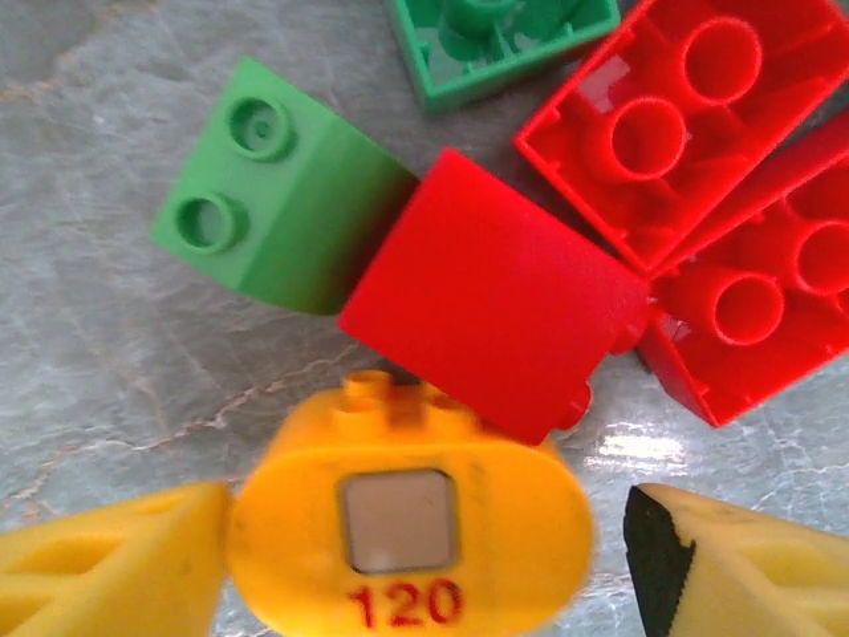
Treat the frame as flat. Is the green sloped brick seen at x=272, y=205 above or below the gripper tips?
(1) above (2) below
(1)

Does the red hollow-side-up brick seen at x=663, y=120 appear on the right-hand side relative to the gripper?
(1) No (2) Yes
(2)

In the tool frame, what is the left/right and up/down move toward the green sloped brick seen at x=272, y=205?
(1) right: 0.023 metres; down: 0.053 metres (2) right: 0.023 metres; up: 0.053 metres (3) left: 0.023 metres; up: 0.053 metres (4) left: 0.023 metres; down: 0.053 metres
(3)

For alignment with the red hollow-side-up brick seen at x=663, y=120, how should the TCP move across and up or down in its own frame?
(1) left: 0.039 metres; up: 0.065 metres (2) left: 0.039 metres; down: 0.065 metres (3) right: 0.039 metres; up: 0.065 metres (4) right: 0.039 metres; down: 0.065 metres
(3)

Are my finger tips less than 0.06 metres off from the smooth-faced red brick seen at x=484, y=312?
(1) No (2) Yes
(2)

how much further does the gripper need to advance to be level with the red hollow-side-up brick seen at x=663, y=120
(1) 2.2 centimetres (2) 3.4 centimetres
(1)

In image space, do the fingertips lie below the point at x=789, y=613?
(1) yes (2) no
(2)

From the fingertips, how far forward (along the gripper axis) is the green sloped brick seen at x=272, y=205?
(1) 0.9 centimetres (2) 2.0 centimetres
(1)

